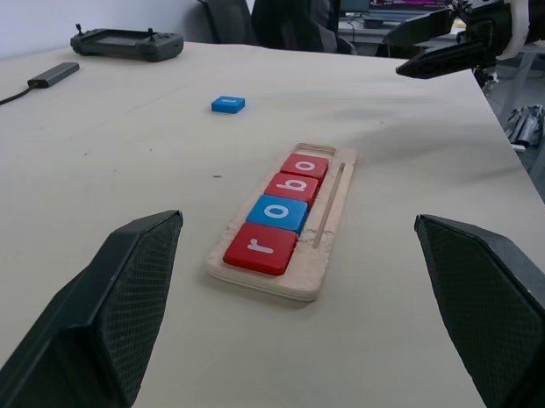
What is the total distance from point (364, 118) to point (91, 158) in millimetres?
280

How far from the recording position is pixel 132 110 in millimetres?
405

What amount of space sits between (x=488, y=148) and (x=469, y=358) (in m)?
0.311

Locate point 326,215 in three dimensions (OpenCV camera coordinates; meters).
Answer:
(0.035, 0.007, 0.224)

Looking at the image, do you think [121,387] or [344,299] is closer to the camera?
[121,387]

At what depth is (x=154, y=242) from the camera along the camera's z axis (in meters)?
0.080

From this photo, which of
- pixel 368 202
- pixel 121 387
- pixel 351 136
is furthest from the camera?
pixel 351 136

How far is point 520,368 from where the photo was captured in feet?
0.199

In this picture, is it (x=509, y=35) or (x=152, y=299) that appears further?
(x=509, y=35)

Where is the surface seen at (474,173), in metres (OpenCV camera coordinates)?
(0.171, -0.026, 0.288)

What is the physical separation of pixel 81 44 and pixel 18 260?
1.878 ft

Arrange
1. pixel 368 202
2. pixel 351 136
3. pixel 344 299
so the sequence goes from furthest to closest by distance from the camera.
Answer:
pixel 351 136 > pixel 368 202 > pixel 344 299

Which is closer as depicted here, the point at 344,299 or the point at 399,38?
the point at 344,299

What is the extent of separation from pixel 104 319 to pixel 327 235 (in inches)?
6.35

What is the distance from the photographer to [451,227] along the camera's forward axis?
8.4cm

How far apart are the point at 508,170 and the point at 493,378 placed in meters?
0.285

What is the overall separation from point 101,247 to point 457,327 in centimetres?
8.2

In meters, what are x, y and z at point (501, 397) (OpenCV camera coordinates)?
(0.044, 0.037, 0.065)

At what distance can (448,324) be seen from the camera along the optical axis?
85 millimetres

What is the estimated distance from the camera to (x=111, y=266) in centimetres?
6.5

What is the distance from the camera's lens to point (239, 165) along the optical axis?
28.9cm

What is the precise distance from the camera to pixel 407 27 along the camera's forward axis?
352 mm

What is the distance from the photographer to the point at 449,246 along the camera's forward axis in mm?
83
